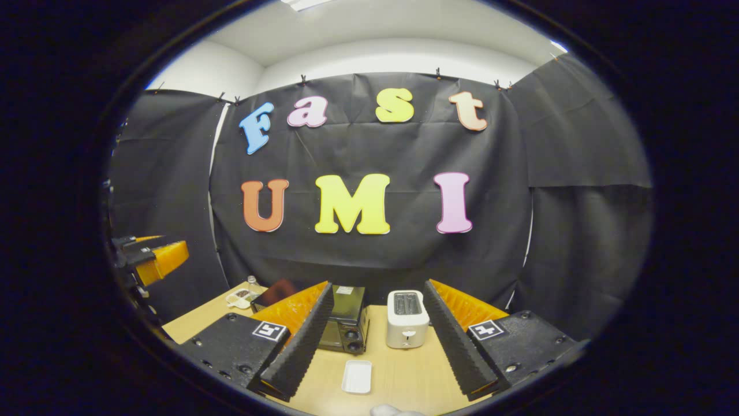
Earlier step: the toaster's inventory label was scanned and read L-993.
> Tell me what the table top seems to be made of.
The table top seems to be made of light-coloured wood.
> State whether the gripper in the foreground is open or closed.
Open.
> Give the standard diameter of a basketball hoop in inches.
18 inches.
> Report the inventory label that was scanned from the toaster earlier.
The toaster's inventory label was L-993.
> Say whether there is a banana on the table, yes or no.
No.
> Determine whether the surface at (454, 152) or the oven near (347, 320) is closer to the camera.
The oven near (347, 320)
